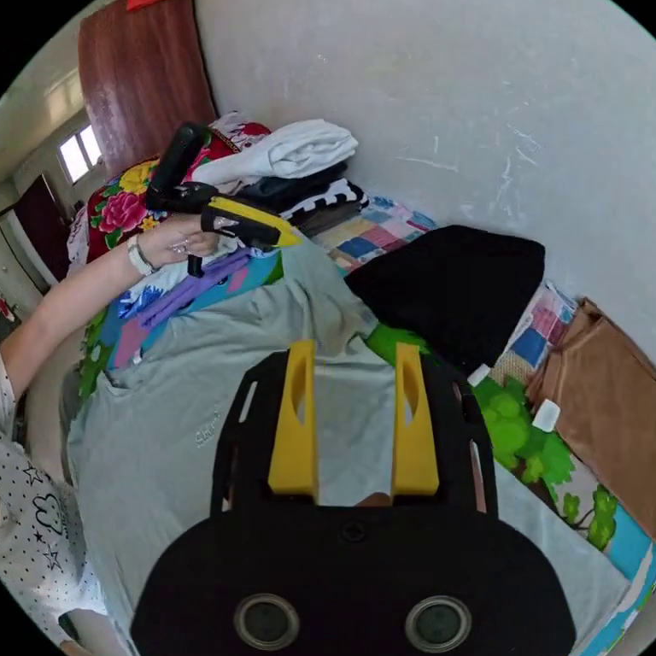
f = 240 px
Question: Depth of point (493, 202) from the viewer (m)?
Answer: 0.500 meters

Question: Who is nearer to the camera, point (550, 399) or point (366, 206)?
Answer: Point (550, 399)

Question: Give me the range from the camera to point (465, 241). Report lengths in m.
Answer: 0.510 meters

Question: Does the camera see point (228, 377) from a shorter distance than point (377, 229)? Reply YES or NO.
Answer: YES

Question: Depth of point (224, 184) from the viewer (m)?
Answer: 0.652 meters

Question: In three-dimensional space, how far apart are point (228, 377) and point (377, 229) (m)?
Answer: 0.605 meters

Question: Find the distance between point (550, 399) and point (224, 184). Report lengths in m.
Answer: 0.977 meters

